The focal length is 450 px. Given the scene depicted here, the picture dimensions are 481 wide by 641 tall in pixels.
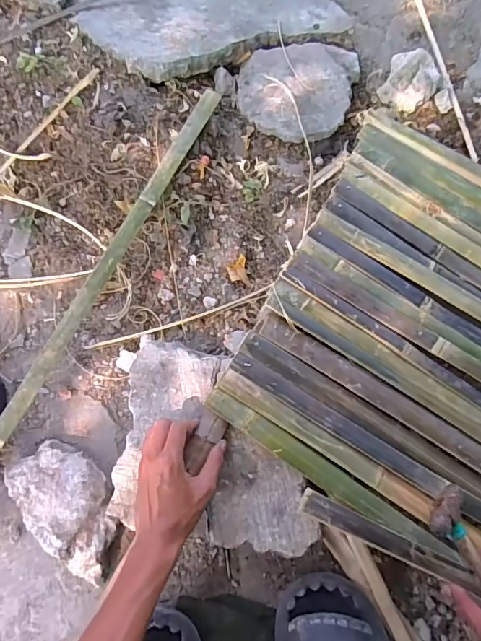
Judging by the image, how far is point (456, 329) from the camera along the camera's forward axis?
63.7 centimetres

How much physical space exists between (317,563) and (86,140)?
70.7 cm

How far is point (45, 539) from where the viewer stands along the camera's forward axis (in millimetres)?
565

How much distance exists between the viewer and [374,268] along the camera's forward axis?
0.654 m

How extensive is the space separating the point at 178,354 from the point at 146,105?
41.9cm

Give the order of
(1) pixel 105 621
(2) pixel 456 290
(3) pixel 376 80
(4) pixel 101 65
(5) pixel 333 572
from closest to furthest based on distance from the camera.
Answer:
(1) pixel 105 621 < (5) pixel 333 572 < (2) pixel 456 290 < (4) pixel 101 65 < (3) pixel 376 80

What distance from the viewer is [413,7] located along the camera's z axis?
0.894m

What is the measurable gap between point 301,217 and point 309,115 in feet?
0.588

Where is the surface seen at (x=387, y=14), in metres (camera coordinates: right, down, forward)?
(0.290, -0.605, 0.884)

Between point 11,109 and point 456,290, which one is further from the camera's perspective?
point 11,109

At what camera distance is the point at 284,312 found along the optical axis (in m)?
0.606

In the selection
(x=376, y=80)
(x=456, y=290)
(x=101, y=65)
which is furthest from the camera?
(x=376, y=80)

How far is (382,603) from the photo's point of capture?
56.0 cm

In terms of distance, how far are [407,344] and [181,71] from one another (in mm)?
574

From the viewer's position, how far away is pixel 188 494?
506 millimetres

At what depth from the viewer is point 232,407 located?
1.892 ft

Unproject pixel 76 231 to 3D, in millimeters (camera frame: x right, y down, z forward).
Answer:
(-261, -142, 714)

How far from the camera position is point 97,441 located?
0.637 metres

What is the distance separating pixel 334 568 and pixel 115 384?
396mm

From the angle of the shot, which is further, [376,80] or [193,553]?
[376,80]

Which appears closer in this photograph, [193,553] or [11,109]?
[193,553]

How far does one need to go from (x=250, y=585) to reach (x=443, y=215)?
0.606m

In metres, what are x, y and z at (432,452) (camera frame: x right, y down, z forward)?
(0.245, 0.168, 0.572)
